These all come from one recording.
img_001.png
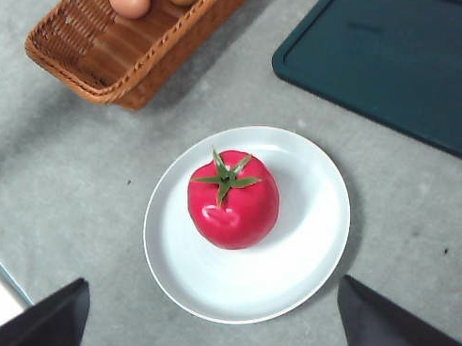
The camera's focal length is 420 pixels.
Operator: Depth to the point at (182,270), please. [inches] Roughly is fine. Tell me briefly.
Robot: Roughly 15 inches.
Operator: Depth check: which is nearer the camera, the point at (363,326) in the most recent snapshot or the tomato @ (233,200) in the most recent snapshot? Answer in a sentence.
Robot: The closer one is the point at (363,326) in the most recent snapshot.
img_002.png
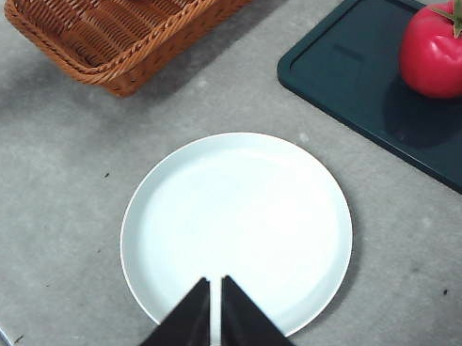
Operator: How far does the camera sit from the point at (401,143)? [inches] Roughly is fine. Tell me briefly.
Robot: Approximately 15 inches.
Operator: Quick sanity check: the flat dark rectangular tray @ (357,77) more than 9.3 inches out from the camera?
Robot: yes
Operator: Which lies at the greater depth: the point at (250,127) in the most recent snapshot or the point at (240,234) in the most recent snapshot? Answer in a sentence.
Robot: The point at (250,127) in the most recent snapshot is farther.
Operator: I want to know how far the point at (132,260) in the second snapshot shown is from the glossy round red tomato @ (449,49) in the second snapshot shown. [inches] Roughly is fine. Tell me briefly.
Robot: Approximately 12 inches.
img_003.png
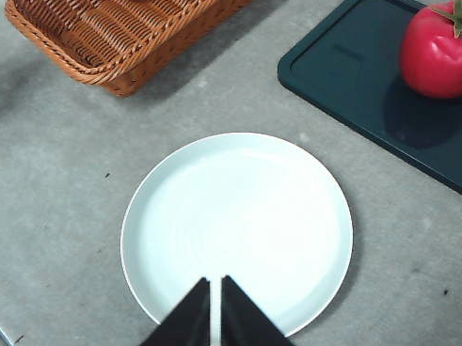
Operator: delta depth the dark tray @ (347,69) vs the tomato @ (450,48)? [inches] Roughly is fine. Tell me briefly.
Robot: Around 3 inches deeper.
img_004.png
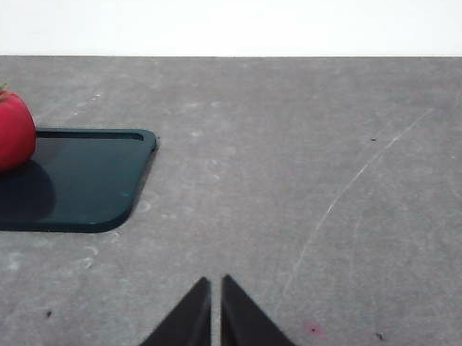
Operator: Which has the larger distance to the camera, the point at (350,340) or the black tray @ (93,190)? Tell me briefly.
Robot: the black tray @ (93,190)
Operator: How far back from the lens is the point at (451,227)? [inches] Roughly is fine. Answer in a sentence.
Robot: The depth is 13 inches.
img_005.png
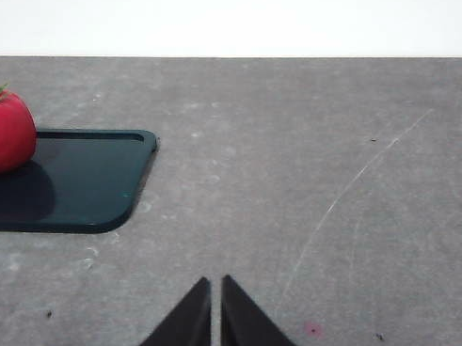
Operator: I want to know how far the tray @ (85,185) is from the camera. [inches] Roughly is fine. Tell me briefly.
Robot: About 14 inches from the camera.
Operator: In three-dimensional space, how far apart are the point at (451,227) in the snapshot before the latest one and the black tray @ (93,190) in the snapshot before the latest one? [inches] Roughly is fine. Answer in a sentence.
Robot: My estimate is 11 inches.
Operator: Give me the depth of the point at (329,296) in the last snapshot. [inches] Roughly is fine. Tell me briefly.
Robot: 11 inches.
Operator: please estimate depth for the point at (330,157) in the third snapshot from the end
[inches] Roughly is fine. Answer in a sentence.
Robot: It's 15 inches away.
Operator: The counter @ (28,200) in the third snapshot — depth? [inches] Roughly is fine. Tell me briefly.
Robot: Looks like 16 inches.
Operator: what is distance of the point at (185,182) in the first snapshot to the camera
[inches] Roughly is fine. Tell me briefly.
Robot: Close to 17 inches.
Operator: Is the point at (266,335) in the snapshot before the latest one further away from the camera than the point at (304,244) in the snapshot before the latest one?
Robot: no
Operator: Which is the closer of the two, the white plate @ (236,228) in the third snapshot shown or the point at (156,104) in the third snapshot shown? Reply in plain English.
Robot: The white plate @ (236,228) in the third snapshot shown, I think.
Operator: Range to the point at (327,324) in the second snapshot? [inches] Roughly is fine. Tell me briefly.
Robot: Looks like 12 inches.
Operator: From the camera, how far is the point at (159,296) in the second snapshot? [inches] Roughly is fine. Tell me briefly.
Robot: Maybe 13 inches.
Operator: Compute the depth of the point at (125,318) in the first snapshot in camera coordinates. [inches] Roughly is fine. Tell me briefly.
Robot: 15 inches, roughly.
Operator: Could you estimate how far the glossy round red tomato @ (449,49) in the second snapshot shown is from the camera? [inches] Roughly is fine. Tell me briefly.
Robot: Somewhere near 14 inches.
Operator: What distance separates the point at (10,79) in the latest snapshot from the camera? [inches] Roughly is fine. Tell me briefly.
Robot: Depth: 24 inches.
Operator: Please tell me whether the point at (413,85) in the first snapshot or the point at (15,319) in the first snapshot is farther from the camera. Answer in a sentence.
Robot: My answer is the point at (413,85) in the first snapshot.
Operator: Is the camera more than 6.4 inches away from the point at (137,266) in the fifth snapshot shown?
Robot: yes
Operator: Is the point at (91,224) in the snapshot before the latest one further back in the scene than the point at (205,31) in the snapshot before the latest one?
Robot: no
